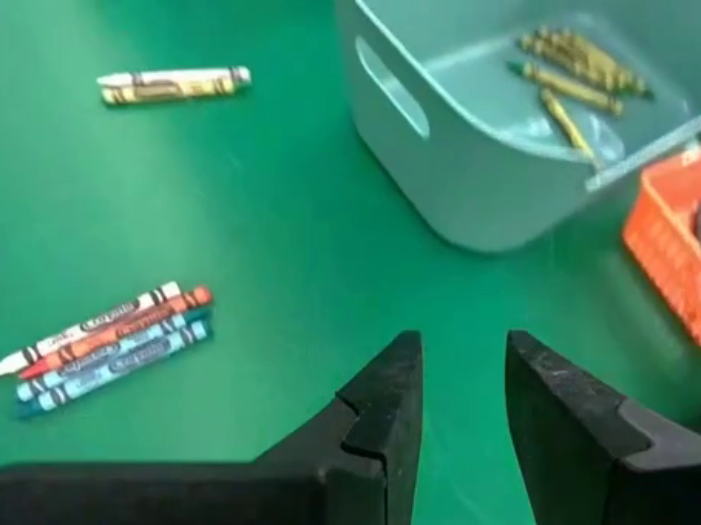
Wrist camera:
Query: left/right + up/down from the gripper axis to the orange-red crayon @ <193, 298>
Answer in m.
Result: left 0.134; down 0.049
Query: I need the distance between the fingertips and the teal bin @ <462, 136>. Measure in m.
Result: 0.123
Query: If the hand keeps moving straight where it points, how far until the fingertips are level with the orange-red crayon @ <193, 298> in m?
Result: 0.146
